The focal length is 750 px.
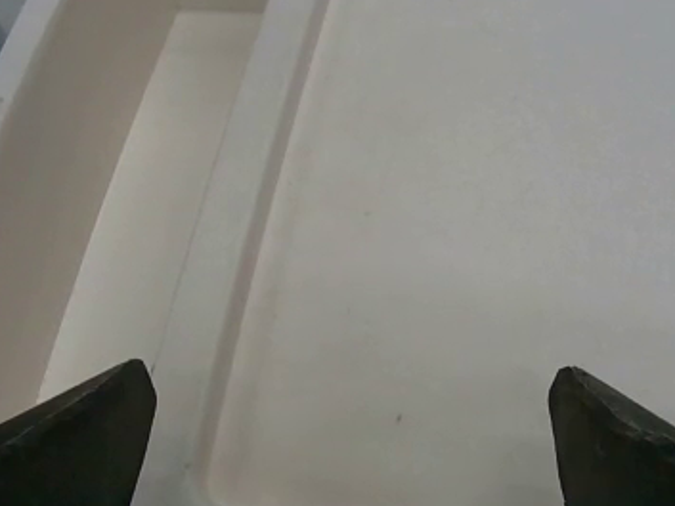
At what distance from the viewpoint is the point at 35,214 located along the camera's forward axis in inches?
10.80

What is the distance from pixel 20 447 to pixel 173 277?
0.20 m

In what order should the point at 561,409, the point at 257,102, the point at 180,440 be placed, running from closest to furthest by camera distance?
the point at 561,409, the point at 180,440, the point at 257,102

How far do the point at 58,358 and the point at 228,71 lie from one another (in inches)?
5.61

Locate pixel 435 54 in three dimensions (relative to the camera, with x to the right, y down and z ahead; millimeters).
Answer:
(29, -58, 222)

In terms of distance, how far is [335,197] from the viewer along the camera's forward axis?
203 mm

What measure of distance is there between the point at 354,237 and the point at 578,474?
0.296 ft

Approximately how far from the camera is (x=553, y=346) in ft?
0.57

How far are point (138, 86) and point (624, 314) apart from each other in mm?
241

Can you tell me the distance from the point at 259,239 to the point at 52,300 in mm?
127

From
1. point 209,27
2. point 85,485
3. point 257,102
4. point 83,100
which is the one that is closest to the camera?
point 85,485

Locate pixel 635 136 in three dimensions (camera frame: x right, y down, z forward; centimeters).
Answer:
(8.0, -3.1, 19.9)

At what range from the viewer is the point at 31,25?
0.28m

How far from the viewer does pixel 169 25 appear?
35.6cm

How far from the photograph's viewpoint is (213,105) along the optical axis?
13.04 inches

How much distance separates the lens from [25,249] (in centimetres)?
27.1

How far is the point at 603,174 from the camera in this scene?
0.19 m

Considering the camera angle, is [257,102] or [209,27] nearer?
[257,102]

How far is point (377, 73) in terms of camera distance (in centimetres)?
22.2

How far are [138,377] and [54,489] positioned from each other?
0.137 feet

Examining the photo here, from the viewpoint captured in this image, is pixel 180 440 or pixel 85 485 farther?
pixel 180 440

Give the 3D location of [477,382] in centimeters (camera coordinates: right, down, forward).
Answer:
(3.3, 3.1, 17.3)

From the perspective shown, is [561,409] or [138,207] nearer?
[561,409]
